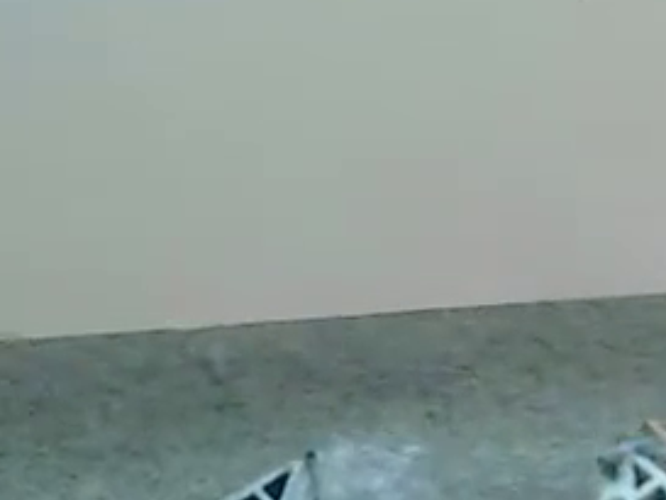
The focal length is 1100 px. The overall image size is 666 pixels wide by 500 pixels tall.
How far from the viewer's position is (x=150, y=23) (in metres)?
0.456

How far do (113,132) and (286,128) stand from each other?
75mm

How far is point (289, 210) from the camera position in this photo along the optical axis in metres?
0.510

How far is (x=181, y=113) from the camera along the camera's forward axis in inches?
18.74

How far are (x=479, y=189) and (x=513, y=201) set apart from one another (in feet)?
0.069

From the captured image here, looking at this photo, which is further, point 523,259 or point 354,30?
point 523,259

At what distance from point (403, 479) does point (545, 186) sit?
18.9 centimetres

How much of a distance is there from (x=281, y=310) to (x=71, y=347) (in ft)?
0.328

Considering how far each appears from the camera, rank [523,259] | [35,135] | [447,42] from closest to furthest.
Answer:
[35,135], [447,42], [523,259]

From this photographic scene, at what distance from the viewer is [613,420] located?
47.6cm

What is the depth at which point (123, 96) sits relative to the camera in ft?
1.528

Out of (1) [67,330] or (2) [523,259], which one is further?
(2) [523,259]

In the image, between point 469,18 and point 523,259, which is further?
point 523,259

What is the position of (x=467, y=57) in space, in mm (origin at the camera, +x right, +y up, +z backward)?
(61, 87, -503)

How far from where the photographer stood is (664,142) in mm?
554

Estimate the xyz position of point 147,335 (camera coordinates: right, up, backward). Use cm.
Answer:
(-8.5, -4.0, -50.9)

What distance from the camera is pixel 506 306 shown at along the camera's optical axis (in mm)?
569

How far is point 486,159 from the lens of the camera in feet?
1.735

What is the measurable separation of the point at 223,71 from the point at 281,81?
2.6 cm

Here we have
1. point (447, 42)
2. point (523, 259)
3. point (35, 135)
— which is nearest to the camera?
point (35, 135)

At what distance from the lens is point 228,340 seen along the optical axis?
20.18 inches

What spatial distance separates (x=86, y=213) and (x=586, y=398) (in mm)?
237

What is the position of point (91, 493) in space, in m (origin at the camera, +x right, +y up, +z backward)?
(-0.088, -0.089, -0.400)
